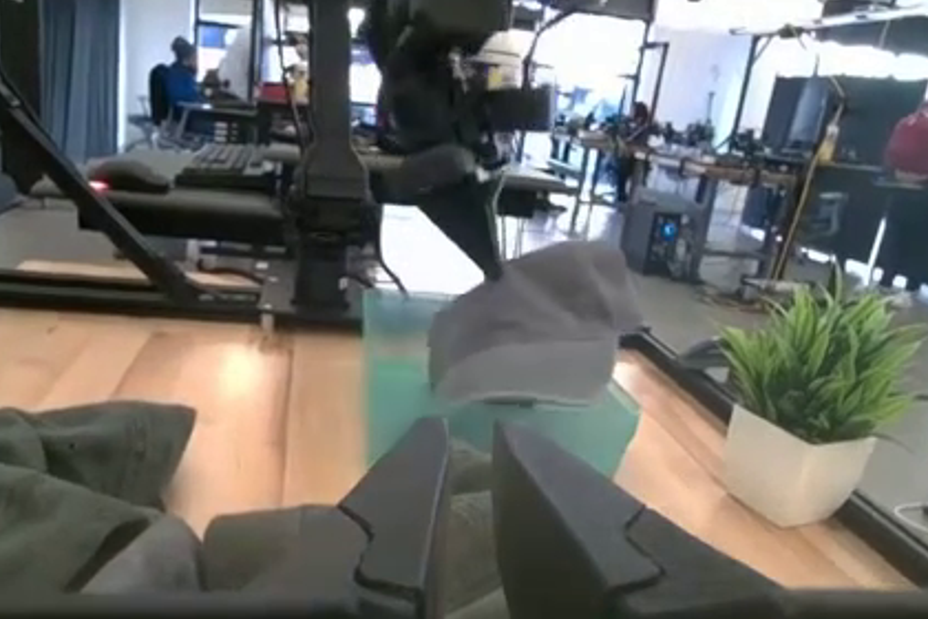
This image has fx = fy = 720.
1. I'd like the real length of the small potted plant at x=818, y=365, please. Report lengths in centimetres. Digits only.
15.4
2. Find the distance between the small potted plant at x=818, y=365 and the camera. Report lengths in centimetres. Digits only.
45.7
